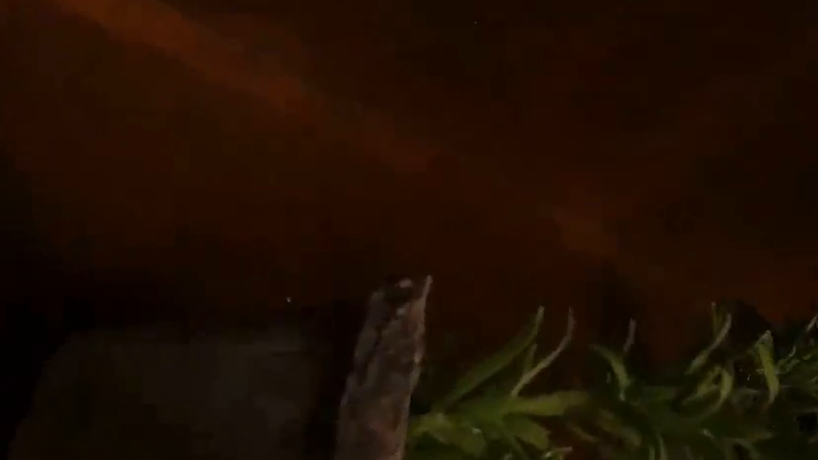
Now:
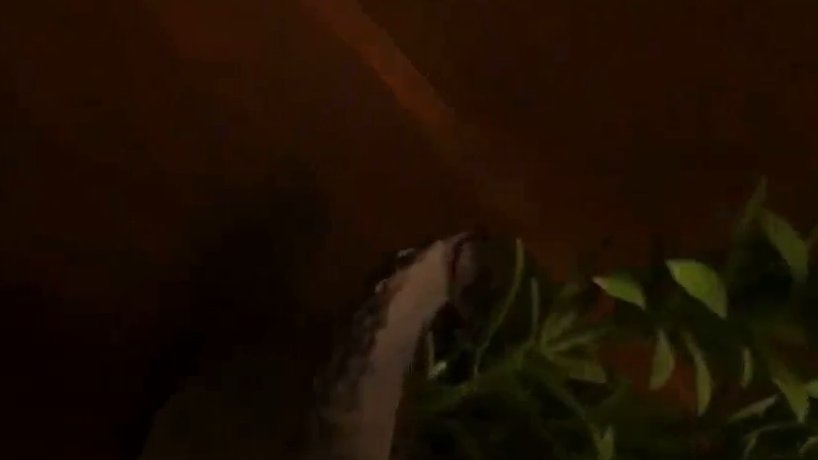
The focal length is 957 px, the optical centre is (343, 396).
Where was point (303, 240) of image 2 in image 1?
out of view
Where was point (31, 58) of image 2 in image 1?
out of view
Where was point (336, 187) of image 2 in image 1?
[30, 147]
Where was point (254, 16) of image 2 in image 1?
out of view
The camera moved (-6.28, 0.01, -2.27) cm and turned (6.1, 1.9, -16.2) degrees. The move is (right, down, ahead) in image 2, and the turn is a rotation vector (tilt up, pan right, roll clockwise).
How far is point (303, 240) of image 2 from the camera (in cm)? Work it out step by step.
Match in image 1: out of view, so can't triangulate
Depth by eye ≈ 23.2 cm
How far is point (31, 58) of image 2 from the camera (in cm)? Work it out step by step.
Match in image 1: out of view, so can't triangulate
Depth by eye ≈ 17.6 cm
